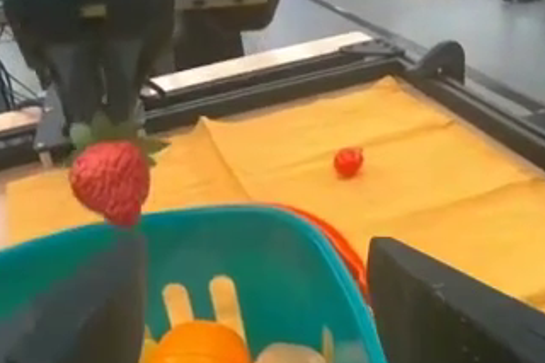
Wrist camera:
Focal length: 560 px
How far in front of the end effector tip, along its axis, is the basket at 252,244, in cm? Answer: 16.6 cm
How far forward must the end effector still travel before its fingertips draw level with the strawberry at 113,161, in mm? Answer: 108 mm
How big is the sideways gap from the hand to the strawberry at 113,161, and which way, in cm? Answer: 4.9 cm left
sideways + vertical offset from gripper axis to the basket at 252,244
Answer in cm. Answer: 1.1 cm right / 8.3 cm down
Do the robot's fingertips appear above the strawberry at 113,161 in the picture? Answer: no
